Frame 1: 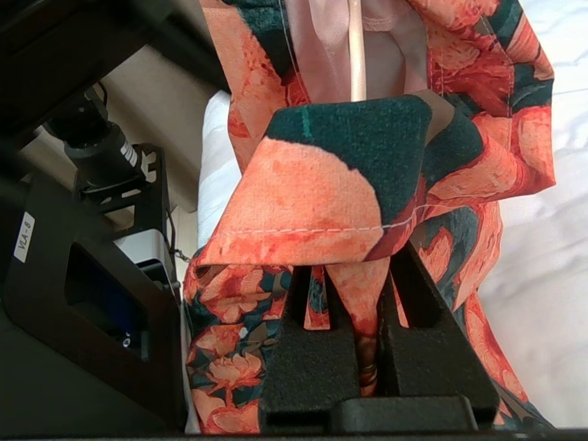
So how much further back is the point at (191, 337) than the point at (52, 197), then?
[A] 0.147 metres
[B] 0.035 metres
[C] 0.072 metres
A
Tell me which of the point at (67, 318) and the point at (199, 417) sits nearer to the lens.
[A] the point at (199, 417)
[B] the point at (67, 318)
B
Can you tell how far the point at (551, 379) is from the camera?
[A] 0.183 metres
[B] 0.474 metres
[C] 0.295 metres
C
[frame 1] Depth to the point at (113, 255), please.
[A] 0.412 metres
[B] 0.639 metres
A
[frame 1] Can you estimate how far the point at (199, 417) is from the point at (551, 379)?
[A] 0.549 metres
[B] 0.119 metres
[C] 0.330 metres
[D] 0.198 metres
C
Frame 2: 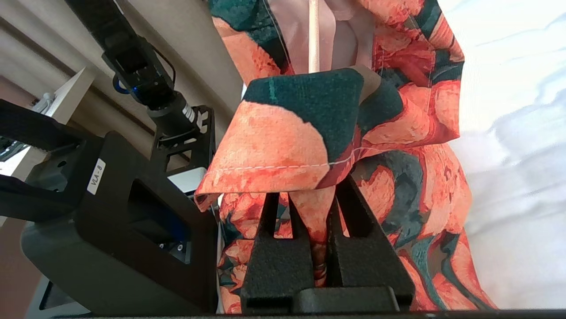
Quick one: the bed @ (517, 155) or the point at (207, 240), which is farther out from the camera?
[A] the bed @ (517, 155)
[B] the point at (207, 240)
B
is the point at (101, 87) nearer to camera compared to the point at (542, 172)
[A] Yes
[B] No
B
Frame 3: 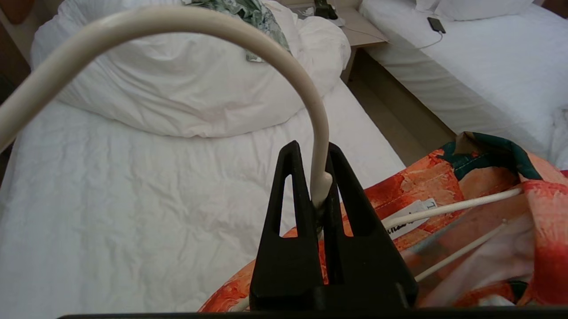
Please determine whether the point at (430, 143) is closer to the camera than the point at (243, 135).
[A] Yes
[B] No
B
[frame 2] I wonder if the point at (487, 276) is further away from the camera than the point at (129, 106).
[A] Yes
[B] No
B
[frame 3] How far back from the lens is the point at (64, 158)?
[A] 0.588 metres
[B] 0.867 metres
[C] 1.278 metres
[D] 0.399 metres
B
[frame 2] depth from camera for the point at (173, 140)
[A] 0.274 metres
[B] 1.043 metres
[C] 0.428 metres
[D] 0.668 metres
D
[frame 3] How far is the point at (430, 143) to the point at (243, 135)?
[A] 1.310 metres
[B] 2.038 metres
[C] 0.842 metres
A
